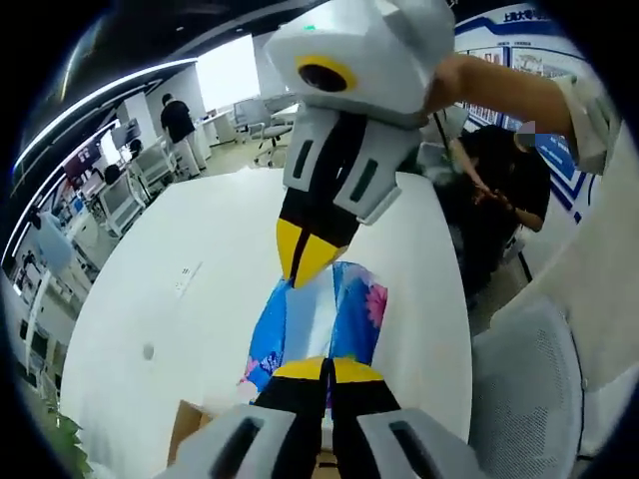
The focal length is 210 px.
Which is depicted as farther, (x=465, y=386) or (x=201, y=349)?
(x=201, y=349)

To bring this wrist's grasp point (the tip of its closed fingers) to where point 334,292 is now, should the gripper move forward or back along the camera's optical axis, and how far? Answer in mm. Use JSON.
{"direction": "forward", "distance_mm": 23}

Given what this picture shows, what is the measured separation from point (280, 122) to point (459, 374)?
2.901 metres

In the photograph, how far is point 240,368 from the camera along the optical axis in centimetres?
27.8

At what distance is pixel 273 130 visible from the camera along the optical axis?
2.206 meters

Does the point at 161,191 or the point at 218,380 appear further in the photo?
the point at 161,191

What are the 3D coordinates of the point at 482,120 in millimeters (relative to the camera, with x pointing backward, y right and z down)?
(-1528, 1779, -1626)

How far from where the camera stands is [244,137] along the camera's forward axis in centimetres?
331.6

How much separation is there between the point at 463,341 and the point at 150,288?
27.17 inches

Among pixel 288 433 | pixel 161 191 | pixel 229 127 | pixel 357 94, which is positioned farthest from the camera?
pixel 229 127

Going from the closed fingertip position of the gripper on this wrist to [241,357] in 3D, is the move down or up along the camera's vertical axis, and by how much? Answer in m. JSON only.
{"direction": "down", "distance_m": 0.105}

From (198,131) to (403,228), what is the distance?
364.3 centimetres

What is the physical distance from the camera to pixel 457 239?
34.89 inches

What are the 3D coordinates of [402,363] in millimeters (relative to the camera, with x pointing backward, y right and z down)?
(-270, 108, 152)

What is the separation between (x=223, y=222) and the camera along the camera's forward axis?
0.521 meters

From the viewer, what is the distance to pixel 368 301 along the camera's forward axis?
15.0cm

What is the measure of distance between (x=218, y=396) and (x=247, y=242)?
33.1 cm

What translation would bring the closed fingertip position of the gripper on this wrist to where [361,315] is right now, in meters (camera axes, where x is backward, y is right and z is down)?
(-0.018, 0.025, -0.012)

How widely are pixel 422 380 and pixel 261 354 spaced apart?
246 mm

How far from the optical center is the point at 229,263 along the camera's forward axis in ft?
1.379

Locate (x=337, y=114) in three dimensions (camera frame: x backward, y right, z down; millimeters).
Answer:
(-103, 5, -87)

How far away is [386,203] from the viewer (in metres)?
0.115

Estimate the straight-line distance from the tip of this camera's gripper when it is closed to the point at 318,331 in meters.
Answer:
0.010

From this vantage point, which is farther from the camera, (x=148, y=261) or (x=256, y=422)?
(x=148, y=261)

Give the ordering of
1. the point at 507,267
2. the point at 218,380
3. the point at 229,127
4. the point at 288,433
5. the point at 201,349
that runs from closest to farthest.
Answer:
1. the point at 288,433
2. the point at 218,380
3. the point at 201,349
4. the point at 507,267
5. the point at 229,127

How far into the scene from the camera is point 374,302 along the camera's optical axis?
0.152 m

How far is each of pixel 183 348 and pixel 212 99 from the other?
496.7 centimetres
